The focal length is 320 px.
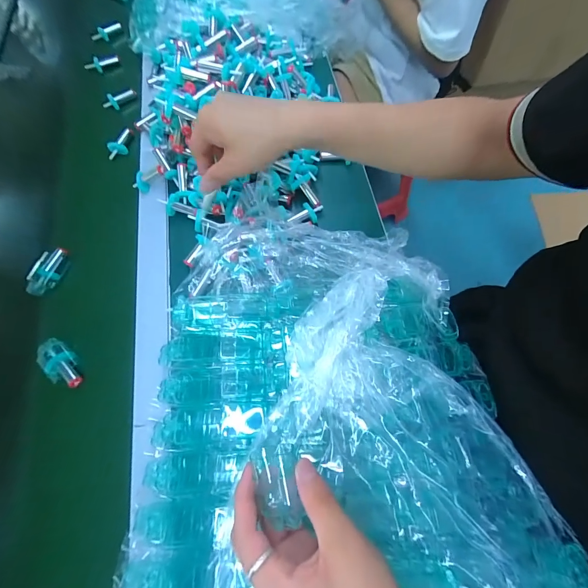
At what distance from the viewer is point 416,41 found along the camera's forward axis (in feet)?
2.187

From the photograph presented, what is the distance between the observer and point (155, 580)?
0.915ft

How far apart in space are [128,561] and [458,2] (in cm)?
90.3

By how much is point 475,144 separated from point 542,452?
324 millimetres

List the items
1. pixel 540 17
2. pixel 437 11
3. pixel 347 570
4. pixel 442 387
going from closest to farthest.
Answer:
1. pixel 347 570
2. pixel 442 387
3. pixel 437 11
4. pixel 540 17

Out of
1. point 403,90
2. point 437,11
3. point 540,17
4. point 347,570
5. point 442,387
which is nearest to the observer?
point 347,570

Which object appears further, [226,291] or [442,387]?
[226,291]

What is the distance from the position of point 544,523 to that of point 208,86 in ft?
2.007

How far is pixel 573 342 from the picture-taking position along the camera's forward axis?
1.138 feet

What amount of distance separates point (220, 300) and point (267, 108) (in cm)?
20.5

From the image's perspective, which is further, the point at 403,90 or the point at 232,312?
the point at 403,90

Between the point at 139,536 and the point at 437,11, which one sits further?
the point at 437,11

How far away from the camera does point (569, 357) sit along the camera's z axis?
346mm

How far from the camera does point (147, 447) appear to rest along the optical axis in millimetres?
337

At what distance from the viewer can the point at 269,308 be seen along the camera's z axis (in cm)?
37.6

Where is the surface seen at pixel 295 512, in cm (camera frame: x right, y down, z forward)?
(0.1, 17.0, 24.4)

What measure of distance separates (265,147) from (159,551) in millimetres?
391

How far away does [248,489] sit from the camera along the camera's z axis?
233 mm

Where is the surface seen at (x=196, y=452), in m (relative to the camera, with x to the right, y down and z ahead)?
(-0.096, 0.156, 0.314)

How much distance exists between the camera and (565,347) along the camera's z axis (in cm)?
35.1

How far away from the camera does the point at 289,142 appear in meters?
0.314

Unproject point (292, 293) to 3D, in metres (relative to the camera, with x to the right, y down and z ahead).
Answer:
(-0.001, -0.001, 0.379)

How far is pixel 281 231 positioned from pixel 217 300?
0.382ft
